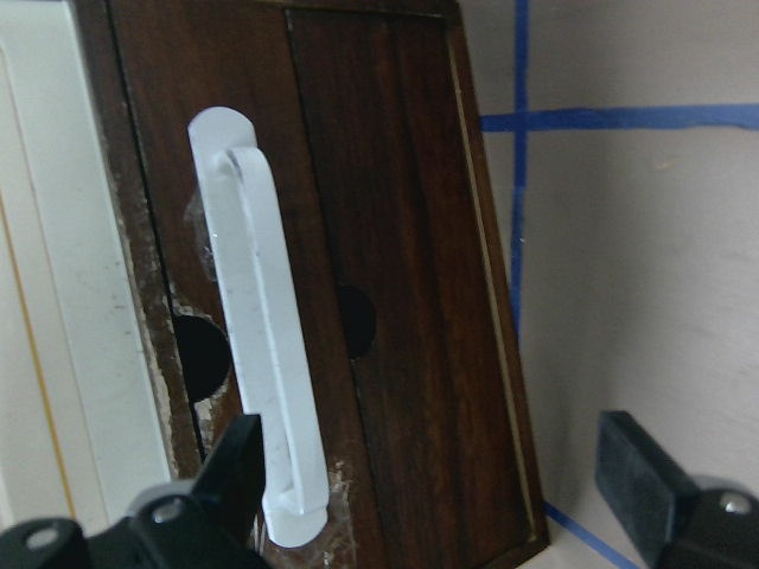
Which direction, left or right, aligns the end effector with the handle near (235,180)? left
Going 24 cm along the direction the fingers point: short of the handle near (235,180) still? no
